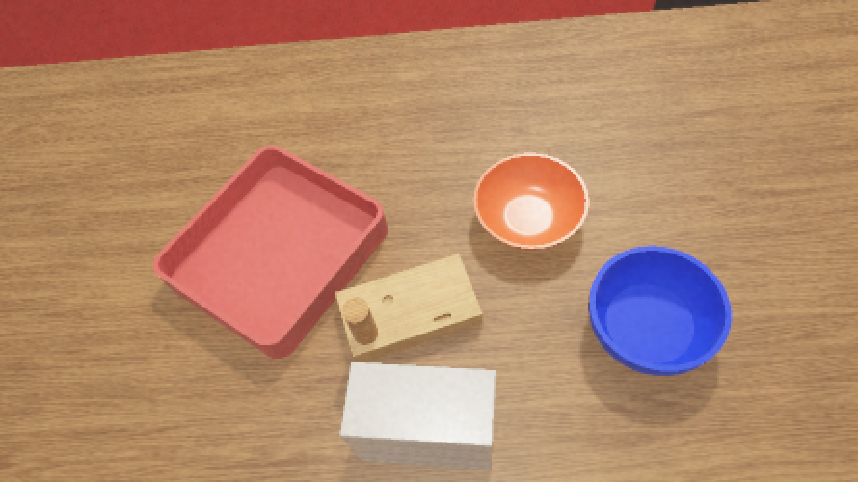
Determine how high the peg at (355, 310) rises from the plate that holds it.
~5 centimetres

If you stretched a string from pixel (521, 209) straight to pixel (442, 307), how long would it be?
~14 centimetres

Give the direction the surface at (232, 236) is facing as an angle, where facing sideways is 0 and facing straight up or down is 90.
~90 deg

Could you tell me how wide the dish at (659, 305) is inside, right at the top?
~11 centimetres

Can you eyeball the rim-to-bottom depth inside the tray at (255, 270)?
~3 centimetres

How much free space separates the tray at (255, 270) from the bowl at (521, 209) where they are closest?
~9 centimetres

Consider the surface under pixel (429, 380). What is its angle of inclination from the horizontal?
~0 deg

